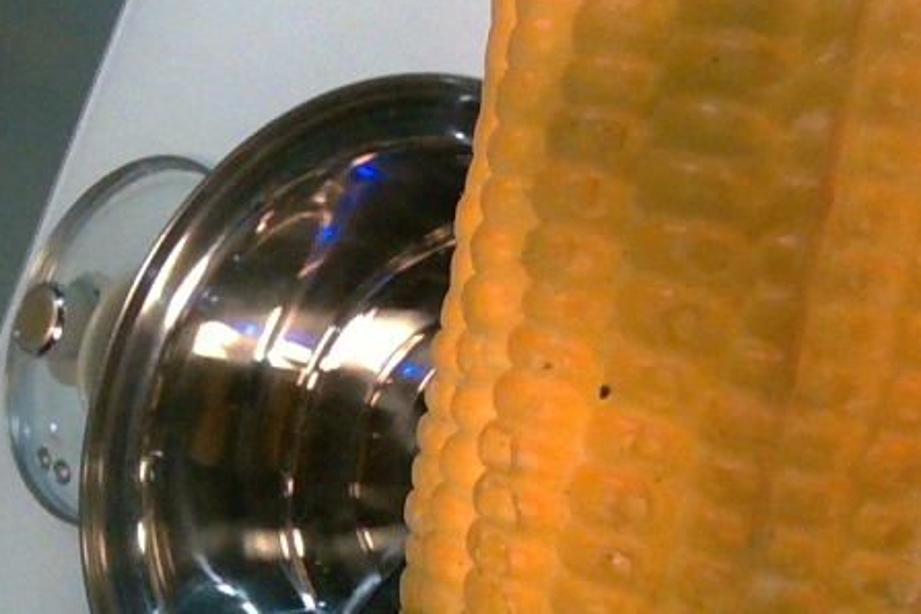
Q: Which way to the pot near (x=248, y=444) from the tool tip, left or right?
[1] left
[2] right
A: [1]
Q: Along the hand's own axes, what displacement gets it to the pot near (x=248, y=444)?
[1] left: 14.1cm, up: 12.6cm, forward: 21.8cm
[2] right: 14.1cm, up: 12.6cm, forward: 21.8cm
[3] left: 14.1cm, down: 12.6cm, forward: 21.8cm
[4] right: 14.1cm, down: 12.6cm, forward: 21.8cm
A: [3]
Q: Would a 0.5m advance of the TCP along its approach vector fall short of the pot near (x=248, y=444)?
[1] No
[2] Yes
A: [1]
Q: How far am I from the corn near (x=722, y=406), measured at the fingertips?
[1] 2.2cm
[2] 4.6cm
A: [2]
